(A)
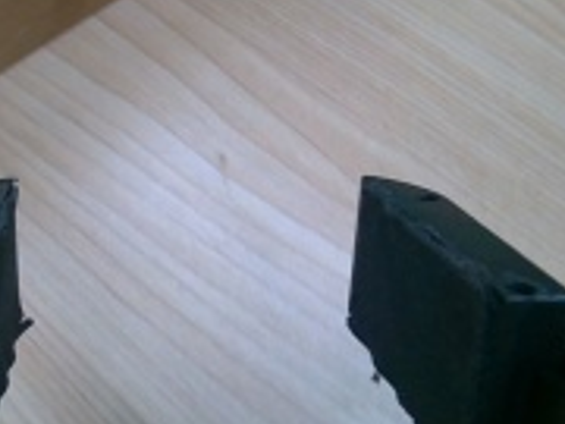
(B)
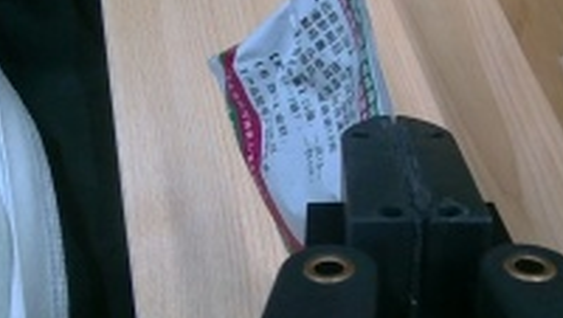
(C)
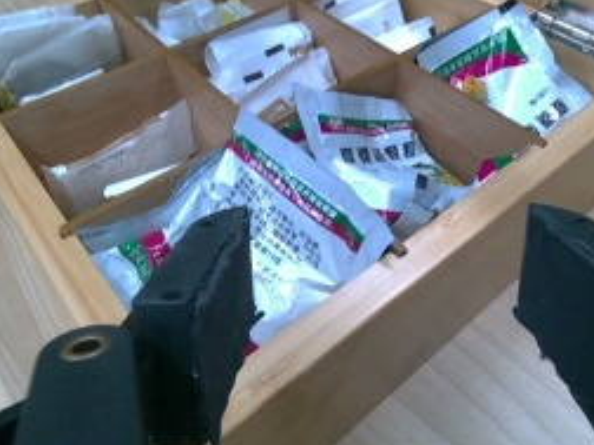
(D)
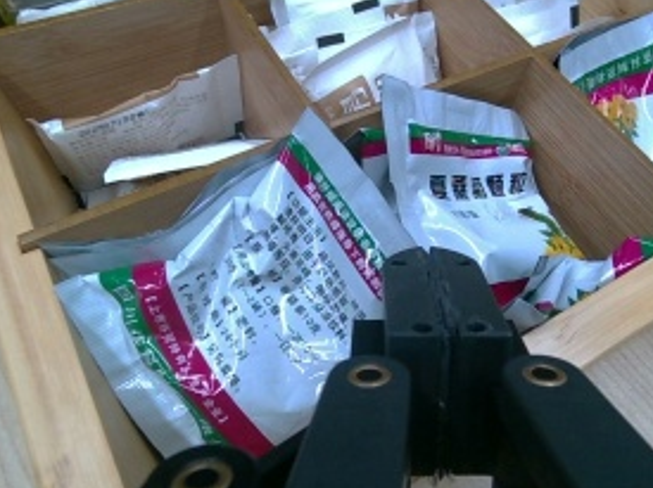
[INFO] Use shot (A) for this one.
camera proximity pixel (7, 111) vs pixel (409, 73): Pixel (7, 111).
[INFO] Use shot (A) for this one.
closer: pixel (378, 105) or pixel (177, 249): Pixel (177, 249).
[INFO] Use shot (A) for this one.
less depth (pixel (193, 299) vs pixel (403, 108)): Pixel (193, 299).
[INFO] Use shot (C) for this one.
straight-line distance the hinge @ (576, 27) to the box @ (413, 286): 159mm.
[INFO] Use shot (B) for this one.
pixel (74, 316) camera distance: 218mm.
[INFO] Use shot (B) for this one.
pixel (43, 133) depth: 266mm.
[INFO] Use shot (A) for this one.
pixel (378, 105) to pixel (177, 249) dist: 76mm.
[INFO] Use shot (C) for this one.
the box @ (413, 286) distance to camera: 139mm.
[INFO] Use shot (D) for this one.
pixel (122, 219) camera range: 118mm.
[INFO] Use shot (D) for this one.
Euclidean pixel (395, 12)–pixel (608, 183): 94mm.
